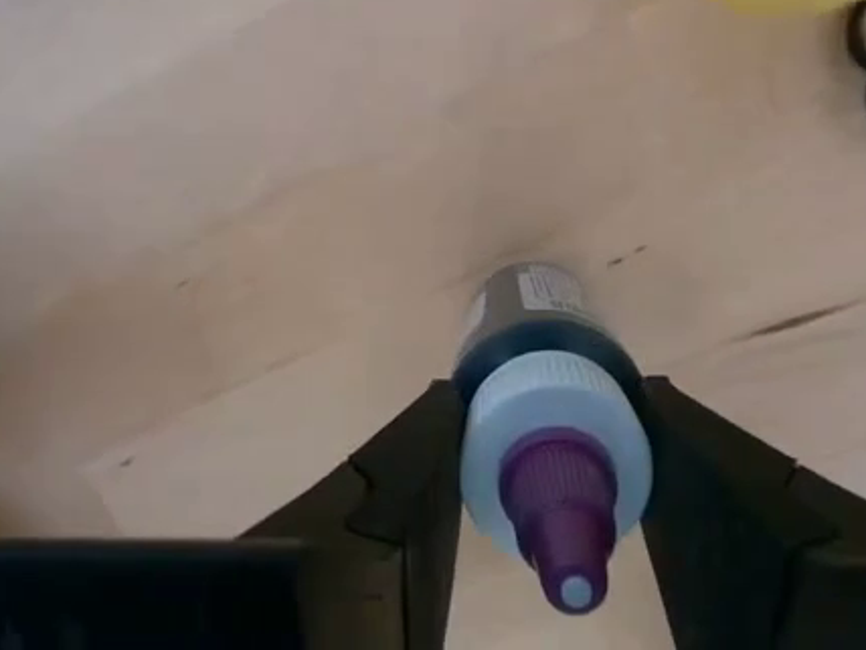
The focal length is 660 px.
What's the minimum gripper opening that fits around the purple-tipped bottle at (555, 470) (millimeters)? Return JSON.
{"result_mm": 12}
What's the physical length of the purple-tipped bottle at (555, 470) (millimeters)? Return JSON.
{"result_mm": 21}
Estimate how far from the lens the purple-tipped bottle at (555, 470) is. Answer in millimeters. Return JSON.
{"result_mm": 78}
